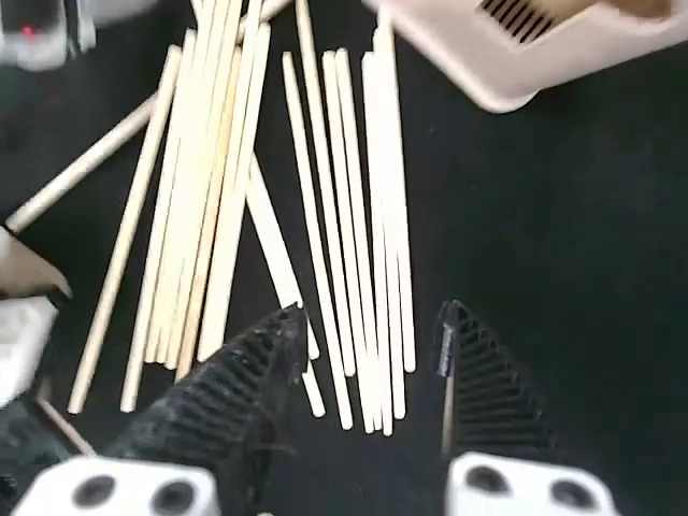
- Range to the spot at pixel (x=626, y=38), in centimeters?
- Approximately 13.1 cm
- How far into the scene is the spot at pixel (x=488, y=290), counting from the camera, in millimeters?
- Approximately 249 mm
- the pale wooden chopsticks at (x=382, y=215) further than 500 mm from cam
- No
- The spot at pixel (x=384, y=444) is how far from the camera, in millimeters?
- Approximately 264 mm
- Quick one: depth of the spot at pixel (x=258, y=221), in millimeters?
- Approximately 240 mm
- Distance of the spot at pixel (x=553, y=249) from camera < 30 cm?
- Yes
